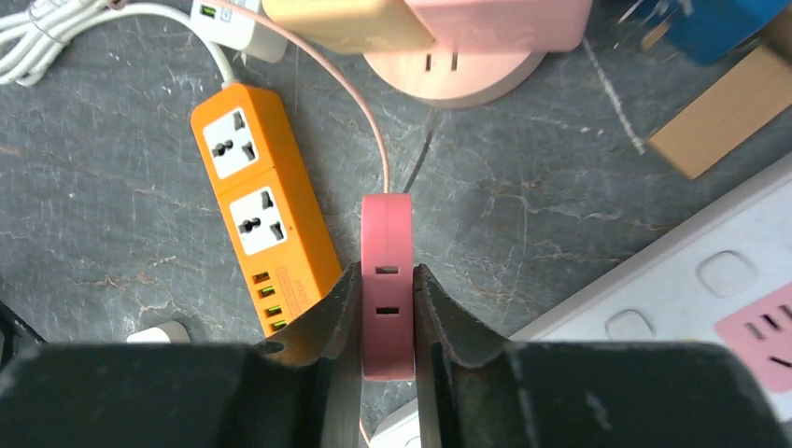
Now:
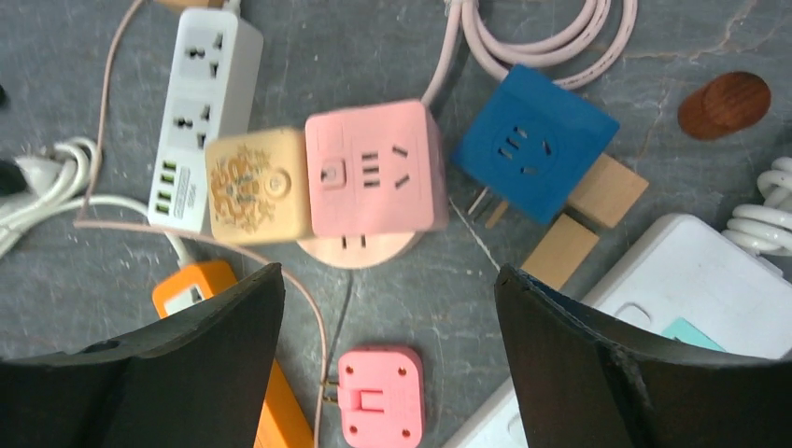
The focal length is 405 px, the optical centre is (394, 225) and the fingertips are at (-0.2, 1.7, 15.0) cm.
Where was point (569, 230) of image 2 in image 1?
[762, 71]
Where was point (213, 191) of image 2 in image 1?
out of view
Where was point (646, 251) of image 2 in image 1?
out of view
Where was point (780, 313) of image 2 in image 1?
out of view
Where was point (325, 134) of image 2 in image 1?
out of view
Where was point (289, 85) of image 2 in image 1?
out of view
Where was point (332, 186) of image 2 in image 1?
out of view
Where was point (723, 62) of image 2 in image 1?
out of view
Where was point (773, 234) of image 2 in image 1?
out of view
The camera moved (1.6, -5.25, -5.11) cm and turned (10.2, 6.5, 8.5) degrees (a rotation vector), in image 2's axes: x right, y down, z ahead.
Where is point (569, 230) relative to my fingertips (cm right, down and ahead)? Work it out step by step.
In image 1: (762, 71)
Lens distortion: small
With the camera's turn undone = (762, 71) rotated by (-10.2, -6.5, -8.5) degrees = (651, 116)
Disparity in y = 116 - 230 = -114 px
Pixels from centre = 116 - 225 = -109 px
Depth = (focal length · move down - pixels from centre · move ahead) / disparity = (405 · (-5.25) - (-109) · (-5.11)) / (-114) = (-2126.25 - 556.99) / (-114) = -2683.24 / (-114) = 23.5 cm
Right of the camera = (x - centre x) · depth / focal length = (569 - 394) · 23.5 / 405 = 10.2 cm
Down from the camera = (y - centre y) · depth / focal length = (230 - 225) · 23.5 / 405 = 0.3 cm
Offset = (right, down, depth) - fingertips = (10.2, 0.3, 23.5) - (-0.2, 1.7, 15.0) = (10.4, -1.4, 8.5) cm
Between the fingers? no
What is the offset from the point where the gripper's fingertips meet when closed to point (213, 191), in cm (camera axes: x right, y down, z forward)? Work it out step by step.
In image 1: out of view, so can't triangulate
Estimated depth ≈ 20.8 cm
Right of the camera = (x - centre x) · depth / focal length = (213 - 394) · 20.8 / 405 = -9.3 cm
Down from the camera = (y - centre y) · depth / focal length = (191 - 225) · 20.8 / 405 = -1.7 cm
Offset = (right, down, depth) - fingertips = (-9.3, -1.7, 20.8) - (-0.2, 1.7, 15.0) = (-9.1, -3.4, 5.8) cm
Between the fingers? no
